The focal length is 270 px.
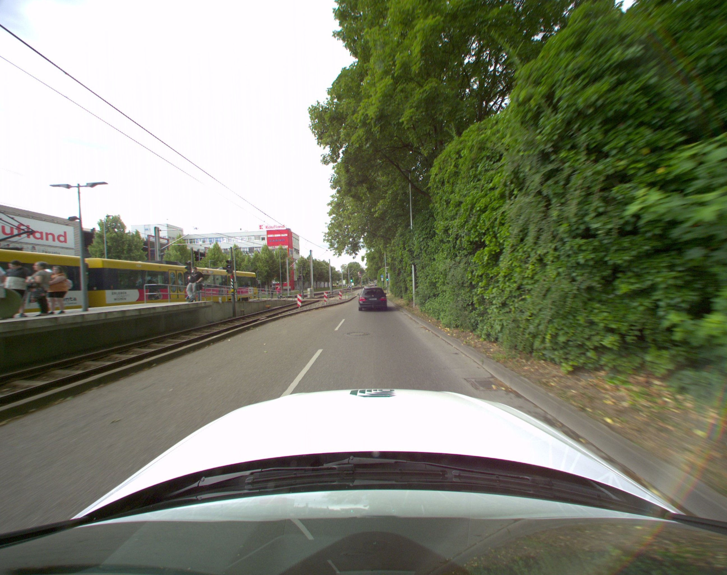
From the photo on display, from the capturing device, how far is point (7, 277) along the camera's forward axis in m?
6.50

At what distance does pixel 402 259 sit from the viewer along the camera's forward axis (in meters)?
17.9

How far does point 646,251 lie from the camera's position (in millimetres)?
3079

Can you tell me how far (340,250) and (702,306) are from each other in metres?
25.1

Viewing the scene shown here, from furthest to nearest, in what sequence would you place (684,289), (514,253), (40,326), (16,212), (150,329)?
(16,212)
(150,329)
(40,326)
(514,253)
(684,289)

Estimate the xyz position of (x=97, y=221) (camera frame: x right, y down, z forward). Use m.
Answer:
(-33.70, -7.84, 33.81)

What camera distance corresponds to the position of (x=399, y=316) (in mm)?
13429

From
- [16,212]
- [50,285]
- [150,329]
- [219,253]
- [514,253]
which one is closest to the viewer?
[514,253]

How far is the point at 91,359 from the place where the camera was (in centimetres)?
666

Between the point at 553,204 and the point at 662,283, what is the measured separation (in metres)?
1.40

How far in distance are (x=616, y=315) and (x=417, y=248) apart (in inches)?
368

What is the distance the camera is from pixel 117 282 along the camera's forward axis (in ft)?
50.2

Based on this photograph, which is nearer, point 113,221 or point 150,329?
point 150,329

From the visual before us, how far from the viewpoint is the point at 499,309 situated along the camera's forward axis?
207 inches

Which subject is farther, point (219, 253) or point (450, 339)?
point (219, 253)

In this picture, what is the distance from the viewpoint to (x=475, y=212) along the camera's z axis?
17.5 ft

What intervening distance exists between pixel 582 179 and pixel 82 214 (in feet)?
43.6

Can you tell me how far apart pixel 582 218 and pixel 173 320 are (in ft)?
45.5

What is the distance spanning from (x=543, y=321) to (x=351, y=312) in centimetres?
1199

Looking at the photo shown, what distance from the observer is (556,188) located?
3423 mm

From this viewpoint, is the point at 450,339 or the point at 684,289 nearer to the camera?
the point at 684,289

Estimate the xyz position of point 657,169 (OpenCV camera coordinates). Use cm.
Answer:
(292, -116, 275)

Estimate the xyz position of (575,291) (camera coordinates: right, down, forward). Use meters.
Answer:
(2.72, 0.07, 3.59)
